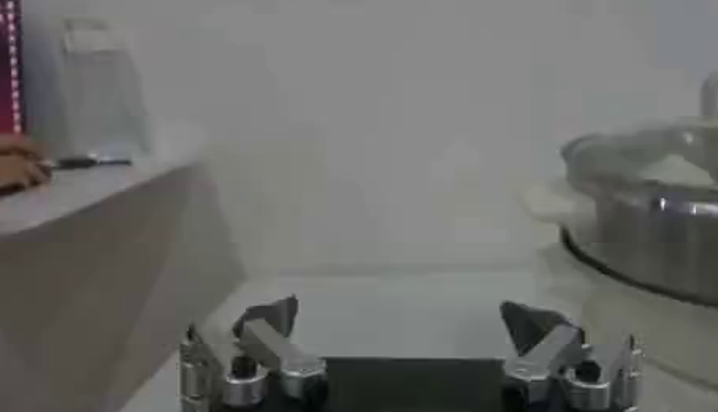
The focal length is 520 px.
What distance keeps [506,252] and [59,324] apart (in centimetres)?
80.7

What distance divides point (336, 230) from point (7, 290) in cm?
62.8

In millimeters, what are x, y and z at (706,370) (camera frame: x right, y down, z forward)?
(223, 105, 332)

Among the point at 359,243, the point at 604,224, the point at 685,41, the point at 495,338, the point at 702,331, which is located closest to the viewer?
the point at 702,331

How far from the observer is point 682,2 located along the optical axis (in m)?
0.63

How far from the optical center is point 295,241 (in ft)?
2.79

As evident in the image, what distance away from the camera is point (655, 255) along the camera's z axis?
12.94 inches

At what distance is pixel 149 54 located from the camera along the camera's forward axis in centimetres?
80.4

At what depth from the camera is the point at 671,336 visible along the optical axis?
34.2 cm

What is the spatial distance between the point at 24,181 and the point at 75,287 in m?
0.37

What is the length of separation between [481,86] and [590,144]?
27.3cm

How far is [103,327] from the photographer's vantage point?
968mm

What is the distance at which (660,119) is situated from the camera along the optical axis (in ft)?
2.24

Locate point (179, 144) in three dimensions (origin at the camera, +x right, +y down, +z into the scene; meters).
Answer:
(-0.286, -0.098, 0.841)

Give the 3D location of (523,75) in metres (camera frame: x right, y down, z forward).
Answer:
(0.227, -0.180, 0.703)

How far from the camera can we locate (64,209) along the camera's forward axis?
54.8 centimetres

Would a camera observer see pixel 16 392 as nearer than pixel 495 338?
No

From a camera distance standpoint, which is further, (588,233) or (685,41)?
(685,41)

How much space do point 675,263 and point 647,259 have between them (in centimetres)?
1.9

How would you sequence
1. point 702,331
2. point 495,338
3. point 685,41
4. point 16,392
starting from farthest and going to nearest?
point 16,392 > point 685,41 > point 495,338 > point 702,331

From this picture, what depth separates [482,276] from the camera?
29.58 inches

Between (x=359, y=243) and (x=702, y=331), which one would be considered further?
(x=359, y=243)

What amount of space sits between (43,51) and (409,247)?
2.171ft
